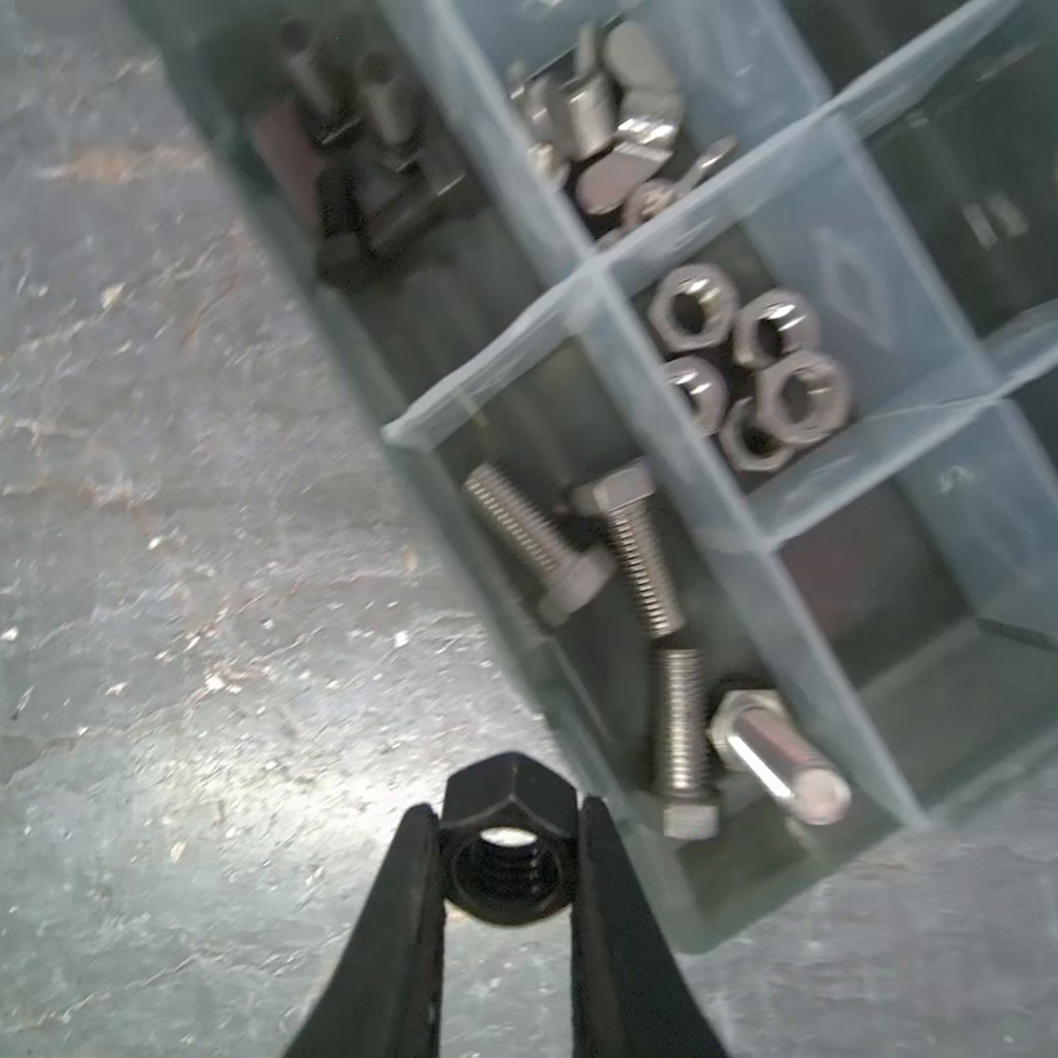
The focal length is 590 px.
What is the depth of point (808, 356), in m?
0.168
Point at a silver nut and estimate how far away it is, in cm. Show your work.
Position in the image: (808, 368)
Edges: (754, 398), (851, 398)
Apparent size = 851 - 754 = 97 px
Real size ≈ 2.7 cm
Distance = focal length × real size / apparent size = 590 × 2.7 / 97 = 16.4 cm
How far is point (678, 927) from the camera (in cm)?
15.0
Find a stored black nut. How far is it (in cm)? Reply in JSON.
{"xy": [508, 809], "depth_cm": 8.8}
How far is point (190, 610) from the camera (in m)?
0.199
